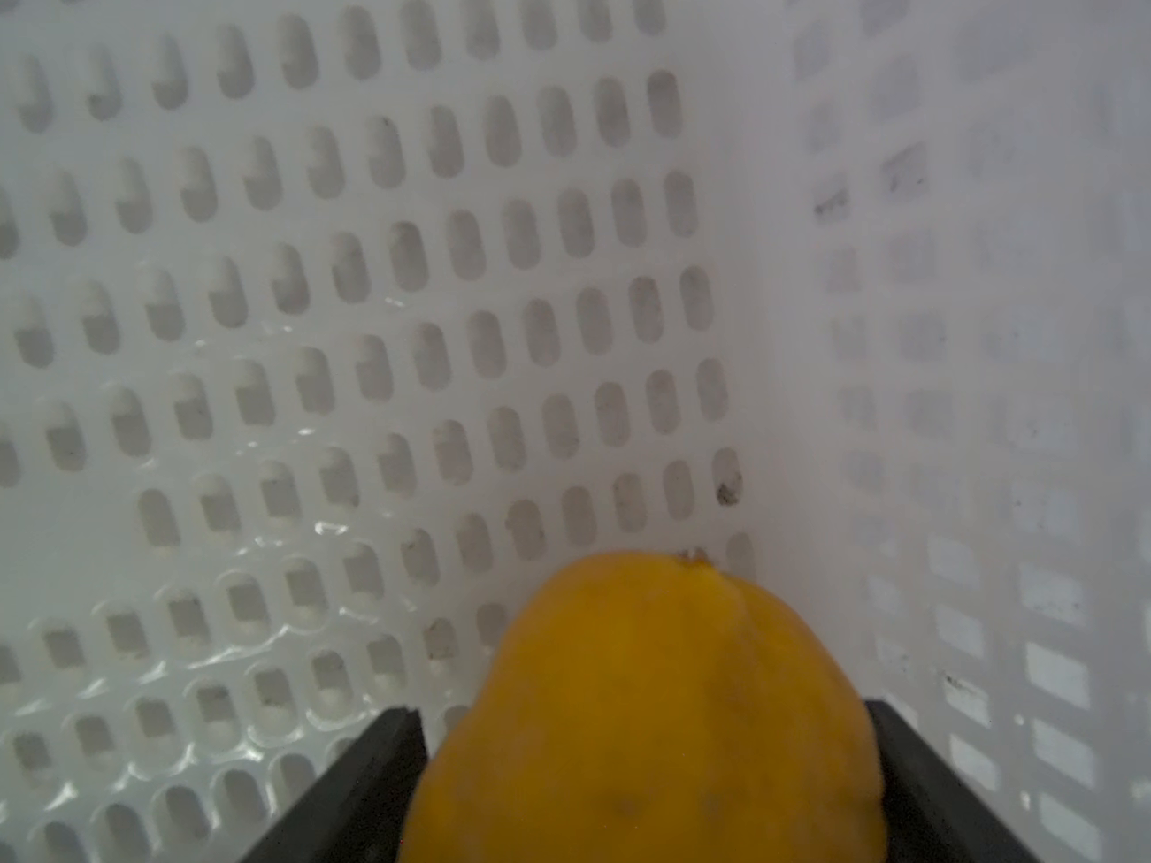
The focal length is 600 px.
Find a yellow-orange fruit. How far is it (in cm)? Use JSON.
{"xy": [647, 799], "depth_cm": 6.2}
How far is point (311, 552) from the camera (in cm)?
10.3
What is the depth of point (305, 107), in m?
0.10
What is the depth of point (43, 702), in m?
0.10
